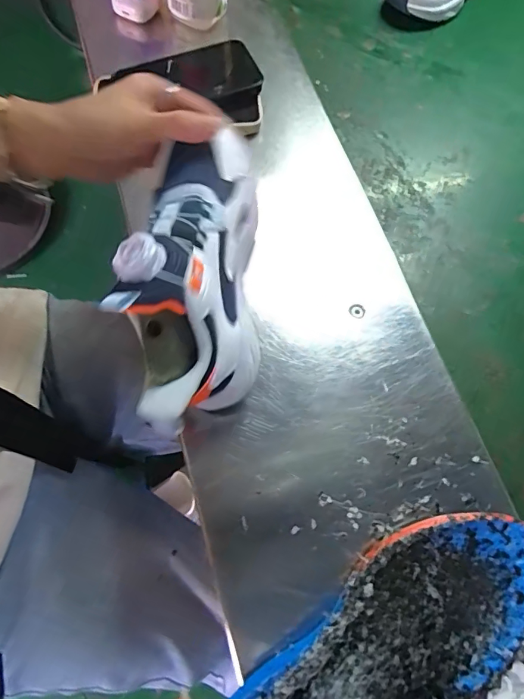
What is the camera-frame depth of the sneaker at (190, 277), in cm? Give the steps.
Edges: (173, 145), (181, 418)
Physical size parallel to the image plane ≈ 19.2 cm
Apparent size = √((181 − 173)² + (418 − 145)²) = 273 px
Focal length ≈ 450 px
Depth = focal length × physical size ÷ apparent size = 450 × 19.2 ÷ 273 = 31.6 cm
